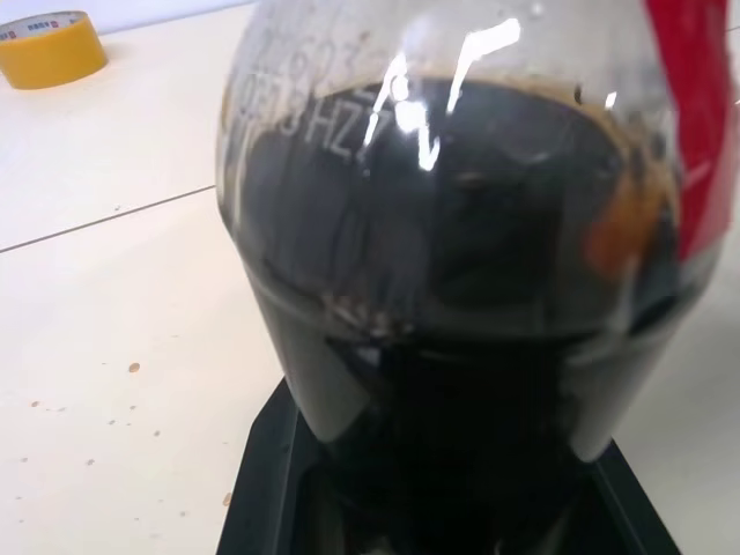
What's the distance from my viewpoint to the spot at pixel (111, 390) (inches)? A rough figure will do. I'd estimate 6 inches.
If I'm looking through this camera, how far away is the spot at pixel (155, 525) (inches)? A rough figure will do. About 5 inches from the camera.
Quick one: the spot at pixel (115, 66) or the spot at pixel (278, 416), which is farther out from the camera? Probably the spot at pixel (115, 66).
